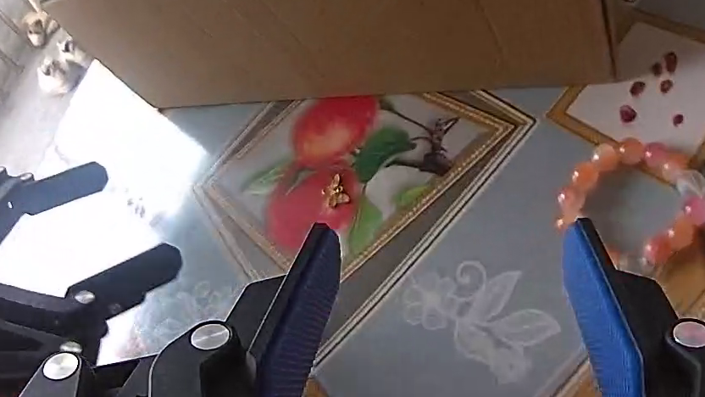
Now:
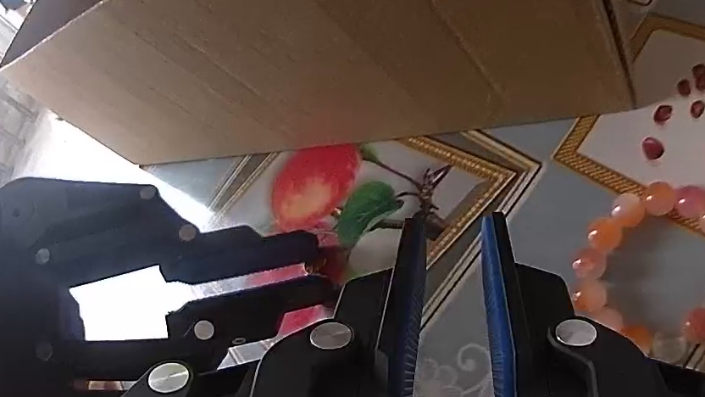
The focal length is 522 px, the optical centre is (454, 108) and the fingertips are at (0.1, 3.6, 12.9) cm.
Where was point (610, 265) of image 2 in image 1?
[587, 199]
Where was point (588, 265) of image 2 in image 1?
[570, 198]
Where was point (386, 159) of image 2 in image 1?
[402, 109]
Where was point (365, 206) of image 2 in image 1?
[382, 147]
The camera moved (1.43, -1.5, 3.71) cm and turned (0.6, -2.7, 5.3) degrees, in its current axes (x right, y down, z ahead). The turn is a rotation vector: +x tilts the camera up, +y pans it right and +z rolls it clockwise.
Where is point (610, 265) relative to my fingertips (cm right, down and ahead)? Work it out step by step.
In image 1: (587, 199)
Lens distortion: too large to triangulate
Depth ≈ 14.0 cm
Right of the camera ≈ 4.5 cm
Down from the camera ≈ 4.5 cm
Offset = (right, down, depth) − fingertips = (4.5, 4.5, 14.0) − (0.1, 3.6, 12.9) = (4.4, 0.9, 1.1) cm
Would the fingertips close on that exact spot? maybe
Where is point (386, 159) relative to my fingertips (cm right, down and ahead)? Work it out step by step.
In image 1: (402, 109)
Lens distortion: small
Corrected for the turn = (402, 109) rotated by (-0.6, 2.7, -5.3) degrees = (427, 118)
Parallax in x = 427 − 386 = 41 px
Pixels from centre = 427 − 454 = -27 px
Depth = (focal length × move right − pixels from centre × move ahead) / parallax = (522 × 1.43 − (-27) × 3.71) / 41 = (746.46 − (-100.17)) / 41 = 846.63 / 41 = 20.6 cm
Right of the camera = (x − centre x) × depth / focal length = (386 − 454) × 20.6 / 522 = -2.7 cm
Down from the camera = (y − centre y) × depth / focal length = (159 − 108) × 20.6 / 522 = 2.0 cm
Offset = (right, down, depth) − fingertips = (-2.7, 2.0, 20.6) − (0.1, 3.6, 12.9) = (-2.8, -1.6, 7.7) cm
Would the fingertips close on that exact spot? no
